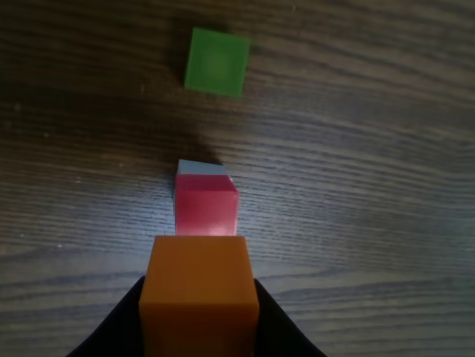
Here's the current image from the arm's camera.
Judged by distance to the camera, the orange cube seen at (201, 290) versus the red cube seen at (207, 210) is closer.
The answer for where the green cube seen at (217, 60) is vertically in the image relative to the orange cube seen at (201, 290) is up.
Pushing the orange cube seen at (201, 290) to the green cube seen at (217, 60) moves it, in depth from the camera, farther
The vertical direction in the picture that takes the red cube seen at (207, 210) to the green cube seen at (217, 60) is up.
